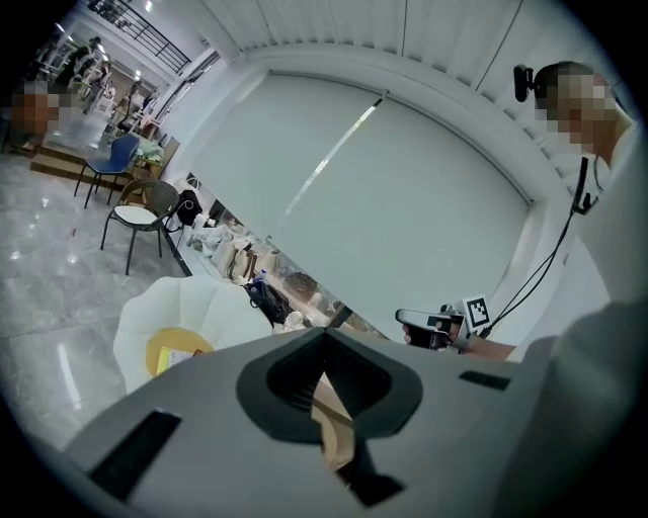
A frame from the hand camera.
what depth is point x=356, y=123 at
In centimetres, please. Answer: 106.0 cm.
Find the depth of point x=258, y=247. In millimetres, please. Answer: 1511 mm.
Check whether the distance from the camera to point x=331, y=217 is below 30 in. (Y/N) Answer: N.
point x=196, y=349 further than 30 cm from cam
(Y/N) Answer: Y.
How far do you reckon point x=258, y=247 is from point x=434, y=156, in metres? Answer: 1.816 m.
